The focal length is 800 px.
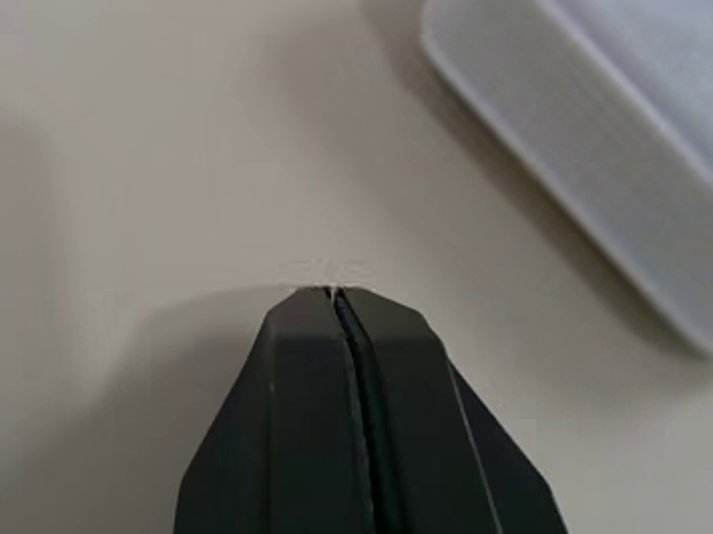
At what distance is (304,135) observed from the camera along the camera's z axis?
11.7cm

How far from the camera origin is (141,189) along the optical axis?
0.338 ft

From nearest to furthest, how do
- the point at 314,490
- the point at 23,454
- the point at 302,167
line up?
the point at 314,490 < the point at 23,454 < the point at 302,167

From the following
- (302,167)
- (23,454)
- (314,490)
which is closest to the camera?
(314,490)

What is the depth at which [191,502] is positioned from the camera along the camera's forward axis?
0.205 feet

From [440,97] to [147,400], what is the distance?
0.228 ft

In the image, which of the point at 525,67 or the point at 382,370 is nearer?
the point at 382,370

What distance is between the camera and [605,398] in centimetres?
11.5

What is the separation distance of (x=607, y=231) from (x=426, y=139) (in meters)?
0.030

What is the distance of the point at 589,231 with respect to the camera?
12.2 centimetres

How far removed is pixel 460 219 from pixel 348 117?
0.076 feet

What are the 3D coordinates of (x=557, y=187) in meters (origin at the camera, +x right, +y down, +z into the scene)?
(0.029, -0.012, 0.119)

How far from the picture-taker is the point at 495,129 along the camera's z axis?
0.124 m

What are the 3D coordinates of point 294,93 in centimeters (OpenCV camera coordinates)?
(-1.0, -2.6, 12.0)

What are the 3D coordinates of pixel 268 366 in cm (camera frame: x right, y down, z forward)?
(-0.8, 0.9, 7.3)

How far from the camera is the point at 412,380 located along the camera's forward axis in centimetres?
7.1

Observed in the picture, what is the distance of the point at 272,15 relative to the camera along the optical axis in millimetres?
125

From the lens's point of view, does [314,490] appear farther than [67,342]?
No

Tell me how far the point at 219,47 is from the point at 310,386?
6.8 cm

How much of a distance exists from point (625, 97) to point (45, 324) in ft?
0.254

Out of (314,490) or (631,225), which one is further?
(631,225)

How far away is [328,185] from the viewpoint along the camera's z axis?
4.51 inches

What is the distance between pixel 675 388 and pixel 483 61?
0.056 m
